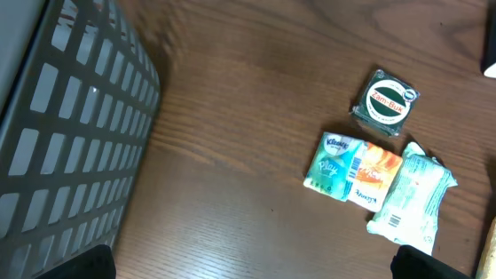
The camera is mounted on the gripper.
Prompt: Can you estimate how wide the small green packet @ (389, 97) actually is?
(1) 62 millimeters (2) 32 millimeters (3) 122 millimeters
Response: (1) 62 millimeters

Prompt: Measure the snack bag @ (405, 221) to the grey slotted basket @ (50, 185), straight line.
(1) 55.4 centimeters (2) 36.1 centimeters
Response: (2) 36.1 centimeters

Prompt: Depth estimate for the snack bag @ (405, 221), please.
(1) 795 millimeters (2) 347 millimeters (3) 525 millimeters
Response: (2) 347 millimeters

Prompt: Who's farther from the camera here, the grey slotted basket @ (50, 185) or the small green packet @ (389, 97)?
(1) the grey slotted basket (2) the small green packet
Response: (2) the small green packet

